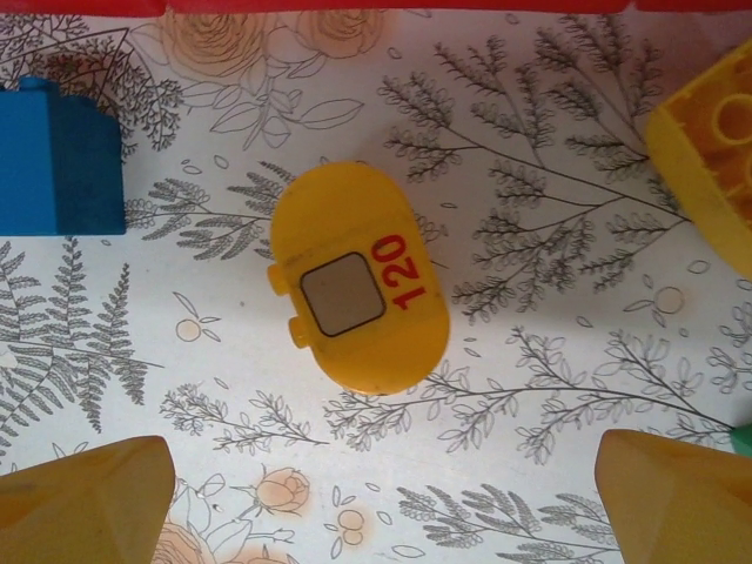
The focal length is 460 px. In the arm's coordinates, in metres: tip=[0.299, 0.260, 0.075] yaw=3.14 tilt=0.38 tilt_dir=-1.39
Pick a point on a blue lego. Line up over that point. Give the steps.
Blue lego: pixel (60, 159)
Spot straight below the gripper: (392, 406)
Error right in the image ≈ -0.091 m
Error up in the image ≈ 0.069 m
Image right, in the arm's axes = (cos(yaw), sin(yaw)) = (cos(3.14), sin(3.14)) = (-1.000, 0.002)
Image up, in the arm's axes = (-sin(yaw), cos(yaw)) = (-0.002, -1.000)
Move = error right * image right + error up * image up = -0.091 * (-1.000, 0.002) + 0.069 * (-0.002, -1.000) = (0.091, -0.069) m
New position = tip + move = (0.299, 0.260) + (0.091, -0.069) = (0.390, 0.191) m
Length of the move = sqrt(0.091^2 + (-0.069)^2) = 0.114 m
Lined up before moving (within 0.02 m)? 0.114 >= 0.02, so no
